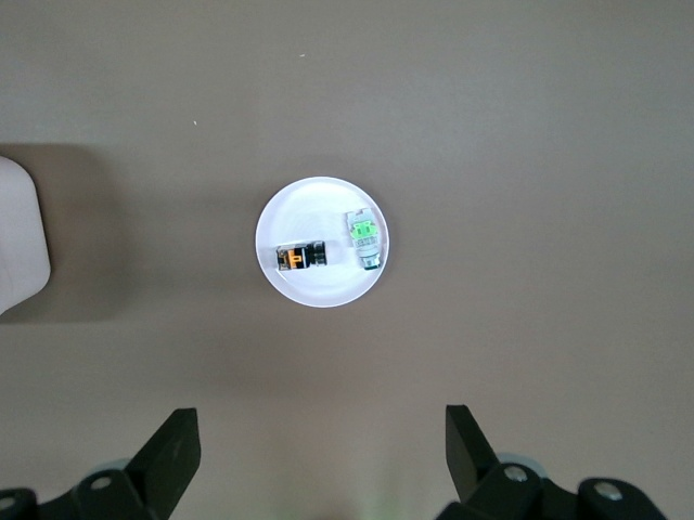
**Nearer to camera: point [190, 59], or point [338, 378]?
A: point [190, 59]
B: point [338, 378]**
A

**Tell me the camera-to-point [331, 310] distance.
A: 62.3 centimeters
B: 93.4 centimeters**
A

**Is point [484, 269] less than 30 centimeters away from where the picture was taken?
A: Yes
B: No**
B

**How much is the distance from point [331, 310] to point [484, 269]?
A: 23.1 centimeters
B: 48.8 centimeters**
A

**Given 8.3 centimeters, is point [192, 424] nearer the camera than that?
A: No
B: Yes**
A

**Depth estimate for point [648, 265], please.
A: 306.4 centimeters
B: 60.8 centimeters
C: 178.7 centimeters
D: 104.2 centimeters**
B

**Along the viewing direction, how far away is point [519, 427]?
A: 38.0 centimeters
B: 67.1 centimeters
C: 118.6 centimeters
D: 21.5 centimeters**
B

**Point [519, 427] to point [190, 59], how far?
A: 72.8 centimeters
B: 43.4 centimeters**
A

